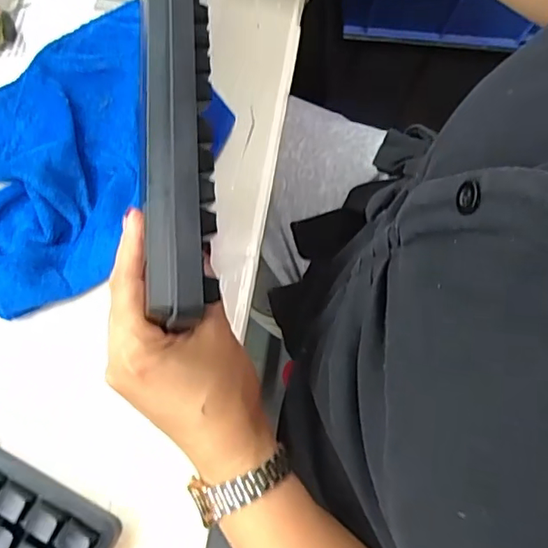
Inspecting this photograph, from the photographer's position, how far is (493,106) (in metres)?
0.208

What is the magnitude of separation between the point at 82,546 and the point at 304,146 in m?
0.359

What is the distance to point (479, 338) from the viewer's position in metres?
0.178

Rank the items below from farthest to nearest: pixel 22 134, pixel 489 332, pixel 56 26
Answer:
pixel 56 26, pixel 22 134, pixel 489 332

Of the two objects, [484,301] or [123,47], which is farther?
[123,47]

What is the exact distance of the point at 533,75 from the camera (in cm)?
20.0

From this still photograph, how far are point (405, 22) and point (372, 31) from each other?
0.171 feet

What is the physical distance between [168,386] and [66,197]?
0.191 metres

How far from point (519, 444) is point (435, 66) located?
794 millimetres

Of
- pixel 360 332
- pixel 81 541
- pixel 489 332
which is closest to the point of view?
pixel 489 332

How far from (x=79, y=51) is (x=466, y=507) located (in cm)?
44.1

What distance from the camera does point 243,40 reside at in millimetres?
473

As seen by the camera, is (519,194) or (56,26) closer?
(519,194)

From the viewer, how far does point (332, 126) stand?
19.82 inches

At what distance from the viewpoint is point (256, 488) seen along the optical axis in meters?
0.286

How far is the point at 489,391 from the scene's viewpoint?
0.171 m

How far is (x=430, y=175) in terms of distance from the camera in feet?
0.752

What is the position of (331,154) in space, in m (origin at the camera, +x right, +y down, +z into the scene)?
(0.054, -0.112, 0.487)

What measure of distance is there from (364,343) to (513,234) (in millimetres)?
122

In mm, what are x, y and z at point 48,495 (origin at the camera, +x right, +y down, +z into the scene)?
(-148, 144, 355)

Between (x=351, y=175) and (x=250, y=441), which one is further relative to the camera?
(x=351, y=175)

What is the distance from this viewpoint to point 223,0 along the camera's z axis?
0.465 metres

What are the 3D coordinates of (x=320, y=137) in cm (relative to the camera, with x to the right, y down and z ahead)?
(4.4, -13.1, 49.3)
